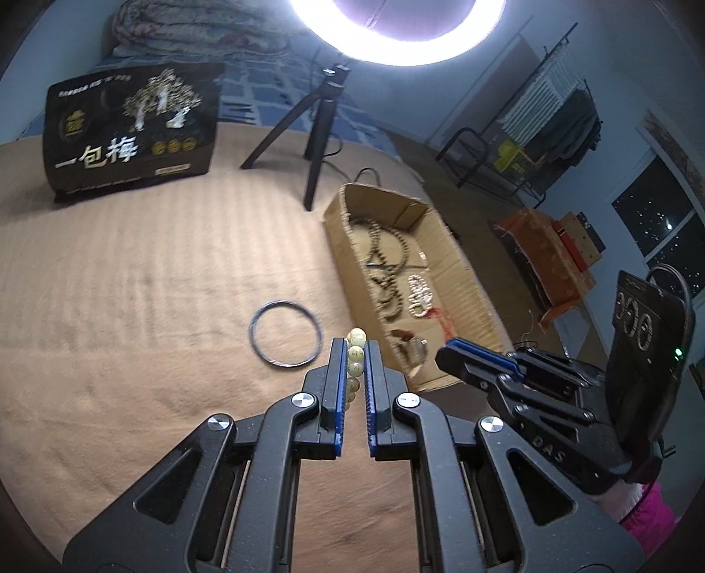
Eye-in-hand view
Q1. Q: distance between the spot at column 496, row 254 and the cardboard box @ column 347, row 246 (inches)?
A1. 56.5 inches

Q2. Taking depth into account, what's the distance between the tan blanket @ column 131, row 287 and the spot at column 338, row 250 (inches)?
A2. Approximately 9.1 inches.

Q3. What's the camera's distance to the spot at column 158, row 144 (inches)?
A3. I'd estimate 9.0 inches.

Q4. Which is farther from the spot the photo was taken from, the cardboard box @ column 347, row 246 or the spot at column 513, row 109?
A4. That would be the spot at column 513, row 109.

